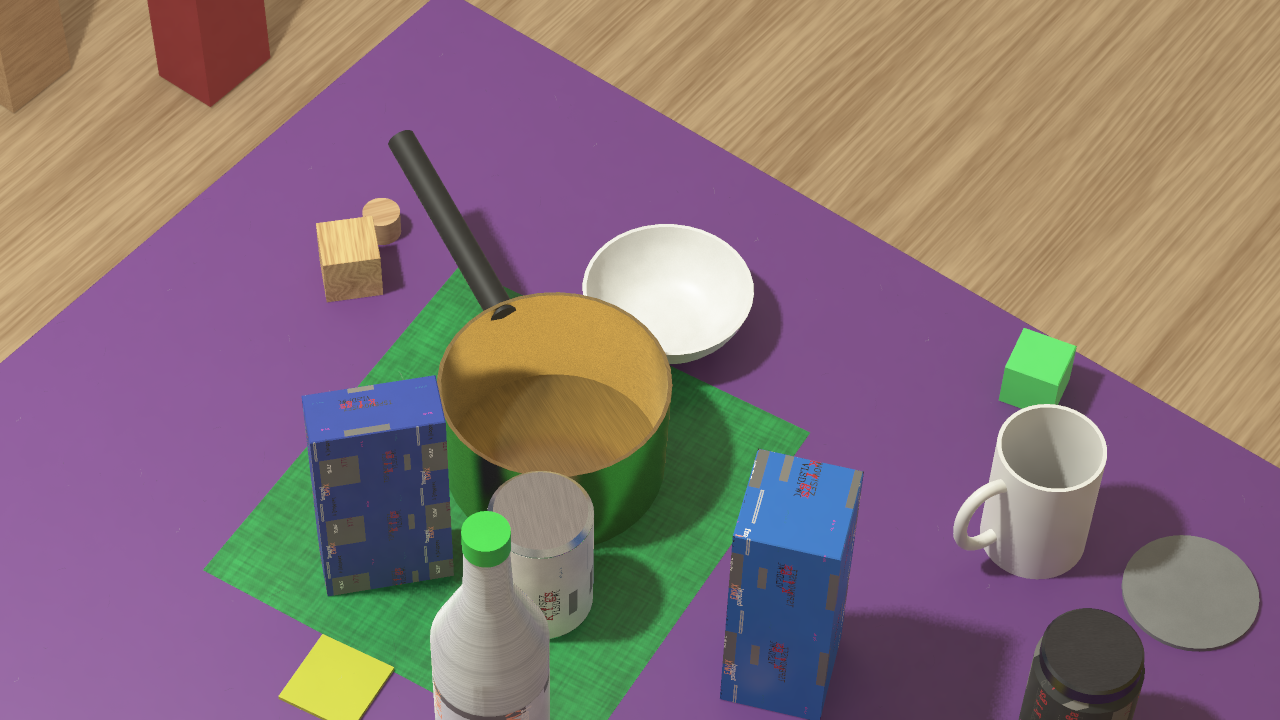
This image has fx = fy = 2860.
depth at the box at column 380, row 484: 2.0 m
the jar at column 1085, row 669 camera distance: 1.9 m
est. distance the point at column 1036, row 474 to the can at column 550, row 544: 0.4 m
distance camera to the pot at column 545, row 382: 2.2 m
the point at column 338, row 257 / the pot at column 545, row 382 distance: 0.2 m
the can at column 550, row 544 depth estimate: 2.0 m
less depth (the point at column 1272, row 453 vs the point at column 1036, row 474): The point at column 1036, row 474
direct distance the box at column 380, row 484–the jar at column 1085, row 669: 0.5 m
